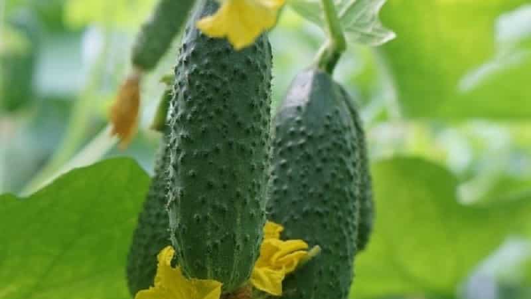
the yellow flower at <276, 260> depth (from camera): 53.6 cm.
